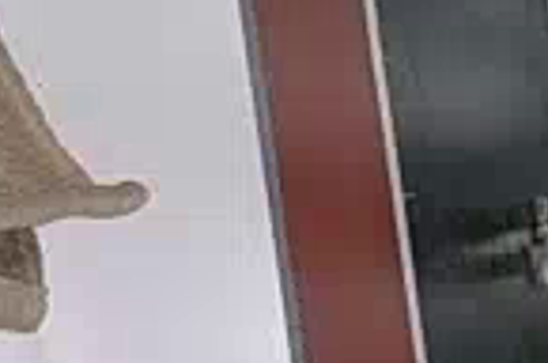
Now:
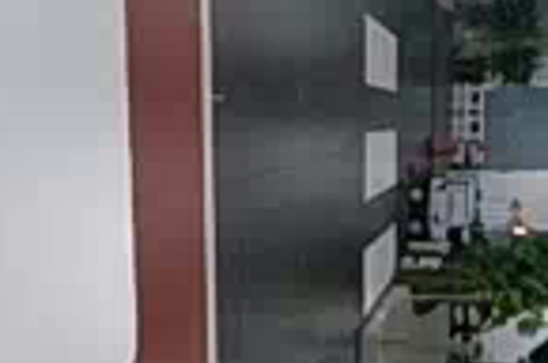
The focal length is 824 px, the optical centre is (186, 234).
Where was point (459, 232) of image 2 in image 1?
out of view
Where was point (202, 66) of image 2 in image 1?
[387, 166]
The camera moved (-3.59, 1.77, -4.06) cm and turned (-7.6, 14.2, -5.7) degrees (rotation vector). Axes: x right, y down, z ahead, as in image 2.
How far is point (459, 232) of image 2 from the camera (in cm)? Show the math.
Same point in image 1: out of view, so can't triangulate
Estimated depth ≈ 956.0 cm
